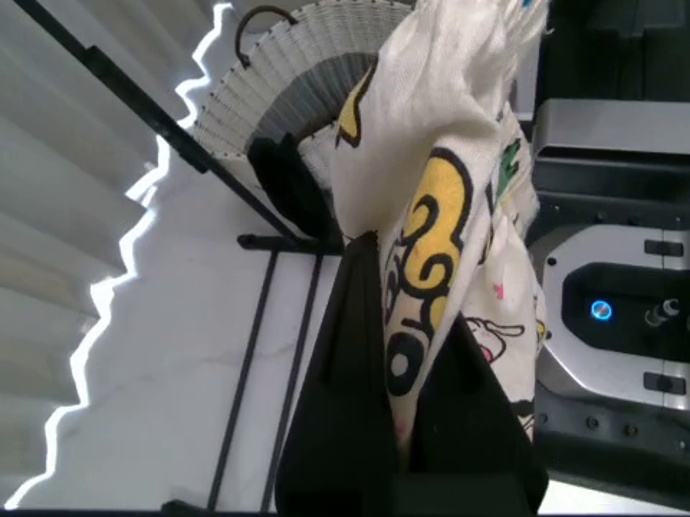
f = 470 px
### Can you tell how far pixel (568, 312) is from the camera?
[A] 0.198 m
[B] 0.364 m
[B]

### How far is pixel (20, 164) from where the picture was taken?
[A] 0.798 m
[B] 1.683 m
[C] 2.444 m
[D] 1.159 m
[D]

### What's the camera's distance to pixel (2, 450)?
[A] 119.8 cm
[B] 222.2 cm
[A]

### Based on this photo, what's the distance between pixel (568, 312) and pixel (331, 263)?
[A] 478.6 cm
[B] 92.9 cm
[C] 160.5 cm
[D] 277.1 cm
[B]

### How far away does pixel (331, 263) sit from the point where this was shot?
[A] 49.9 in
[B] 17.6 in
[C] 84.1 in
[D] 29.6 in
[A]

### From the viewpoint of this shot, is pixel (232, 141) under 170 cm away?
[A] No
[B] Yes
[B]

